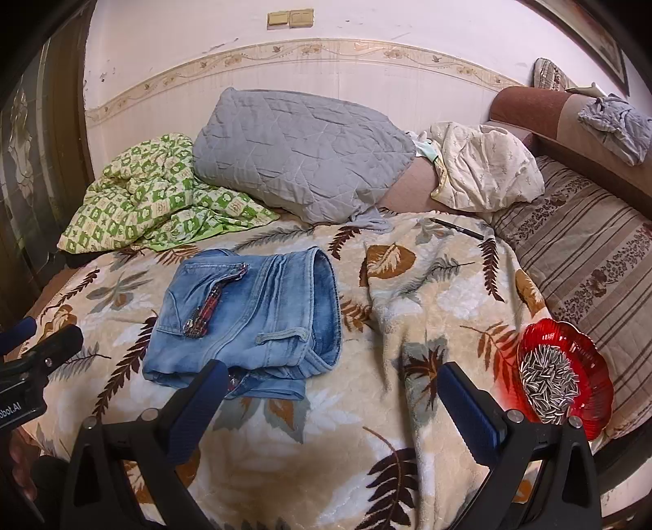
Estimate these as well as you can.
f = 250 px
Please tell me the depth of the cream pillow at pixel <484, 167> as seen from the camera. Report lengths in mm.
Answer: 566
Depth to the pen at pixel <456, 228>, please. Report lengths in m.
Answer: 0.59
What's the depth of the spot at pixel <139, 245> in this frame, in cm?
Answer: 51
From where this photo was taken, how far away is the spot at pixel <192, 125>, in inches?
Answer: 30
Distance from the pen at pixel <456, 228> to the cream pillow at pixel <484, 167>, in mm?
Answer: 224
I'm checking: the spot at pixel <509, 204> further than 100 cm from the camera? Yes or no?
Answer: no
